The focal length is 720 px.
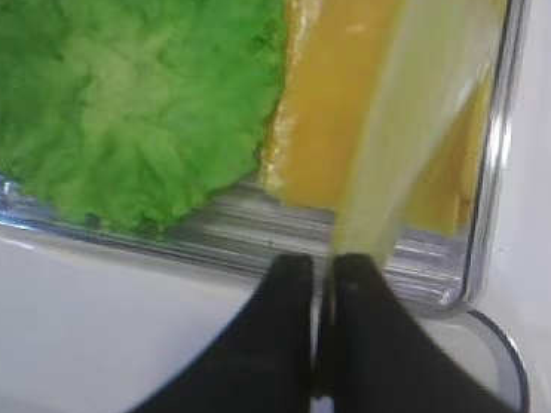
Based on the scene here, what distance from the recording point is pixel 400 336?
0.09 m

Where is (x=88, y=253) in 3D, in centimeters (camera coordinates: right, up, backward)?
(-8.1, -2.0, -32.6)

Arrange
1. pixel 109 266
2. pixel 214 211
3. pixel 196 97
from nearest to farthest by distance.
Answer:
pixel 196 97
pixel 214 211
pixel 109 266

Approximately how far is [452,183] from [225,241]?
0.353 ft

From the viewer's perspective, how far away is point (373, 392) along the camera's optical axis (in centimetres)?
7.6

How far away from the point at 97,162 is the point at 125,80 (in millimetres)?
33

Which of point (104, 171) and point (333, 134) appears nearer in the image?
point (333, 134)

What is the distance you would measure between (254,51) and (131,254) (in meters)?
0.10

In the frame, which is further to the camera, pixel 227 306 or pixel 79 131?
pixel 227 306

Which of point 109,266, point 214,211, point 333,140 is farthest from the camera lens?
point 109,266

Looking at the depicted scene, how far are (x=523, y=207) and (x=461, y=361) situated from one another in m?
0.06

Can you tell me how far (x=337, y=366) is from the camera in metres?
0.11

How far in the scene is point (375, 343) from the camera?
87 millimetres

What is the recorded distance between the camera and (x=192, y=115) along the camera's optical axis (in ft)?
0.88

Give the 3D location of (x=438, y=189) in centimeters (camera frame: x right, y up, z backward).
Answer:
(4.9, 0.5, -21.4)

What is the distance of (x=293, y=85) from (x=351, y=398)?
0.600ft

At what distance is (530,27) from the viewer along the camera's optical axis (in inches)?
10.25

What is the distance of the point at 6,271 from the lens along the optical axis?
0.34m

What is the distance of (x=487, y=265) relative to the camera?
260mm

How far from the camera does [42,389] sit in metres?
0.33

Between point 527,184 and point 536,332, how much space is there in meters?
0.05

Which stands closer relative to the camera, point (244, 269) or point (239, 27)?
point (239, 27)

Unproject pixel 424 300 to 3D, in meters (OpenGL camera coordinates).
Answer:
(0.050, -0.032, -0.245)
